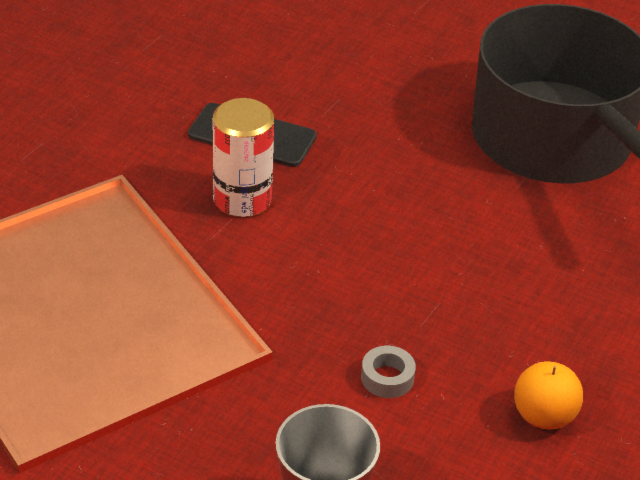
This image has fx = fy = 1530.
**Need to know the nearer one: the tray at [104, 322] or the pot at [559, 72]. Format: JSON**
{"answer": "tray"}

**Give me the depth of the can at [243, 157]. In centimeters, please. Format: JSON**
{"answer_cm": 164}

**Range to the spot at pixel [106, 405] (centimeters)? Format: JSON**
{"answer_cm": 149}

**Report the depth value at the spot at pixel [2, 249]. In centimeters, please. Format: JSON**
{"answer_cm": 164}

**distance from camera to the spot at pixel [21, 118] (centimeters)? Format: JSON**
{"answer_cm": 181}

